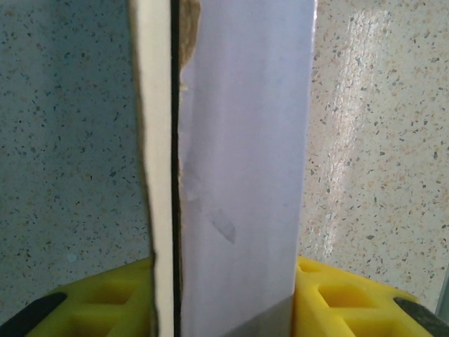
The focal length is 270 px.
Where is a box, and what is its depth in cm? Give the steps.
Location: (242, 175)
Edges: (179, 163), (303, 172)
Size in the image = sqrt((303 - 179)^2 + (172 - 163)^2) = 124 px
Real size ≈ 2.6 cm
Depth = focal length * real size / size in the image = 270 * 2.6 / 124 = 5.7 cm
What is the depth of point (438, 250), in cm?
20.2
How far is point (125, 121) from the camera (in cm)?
18.7
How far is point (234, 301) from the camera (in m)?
0.061
